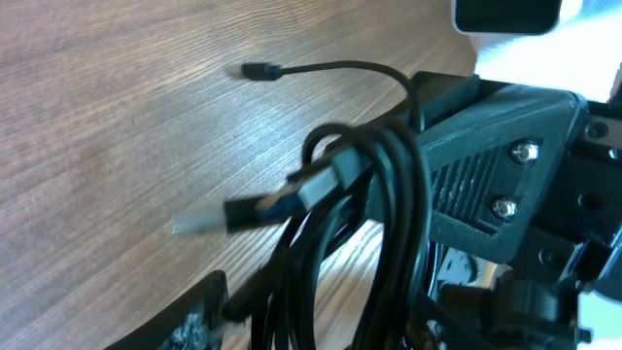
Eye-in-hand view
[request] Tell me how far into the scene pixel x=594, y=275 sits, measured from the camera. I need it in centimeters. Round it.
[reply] 12 centimeters
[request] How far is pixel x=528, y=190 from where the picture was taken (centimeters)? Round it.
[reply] 11 centimeters
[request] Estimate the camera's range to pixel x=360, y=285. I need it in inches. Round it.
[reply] 14 inches
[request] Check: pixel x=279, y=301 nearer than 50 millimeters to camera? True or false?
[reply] false
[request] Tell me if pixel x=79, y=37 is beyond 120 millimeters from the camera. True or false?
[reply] true
